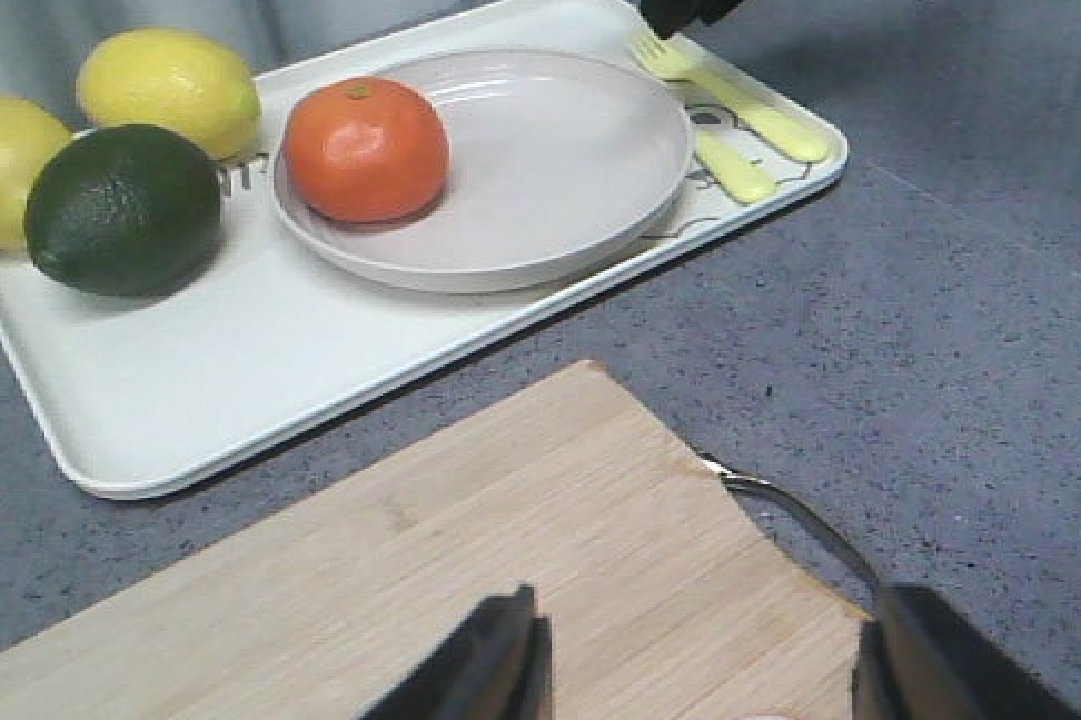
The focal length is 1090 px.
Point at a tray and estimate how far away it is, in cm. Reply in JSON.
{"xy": [152, 396], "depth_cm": 43.5}
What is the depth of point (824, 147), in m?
0.55
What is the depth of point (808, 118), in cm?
56.5
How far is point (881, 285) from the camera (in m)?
0.49
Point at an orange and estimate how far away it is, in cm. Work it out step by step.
Location: (363, 141)
Opposite edges: (283, 148), (448, 148)
Span in pixels = 448 - 283 = 165 px
Real span ≈ 7.0 cm
Depth = focal length × real span / span in pixels = 1090 × 7.0 / 165 = 46.2 cm
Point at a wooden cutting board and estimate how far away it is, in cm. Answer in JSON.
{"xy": [156, 707], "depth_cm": 32.4}
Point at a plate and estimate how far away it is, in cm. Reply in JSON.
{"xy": [572, 147], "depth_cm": 56.8}
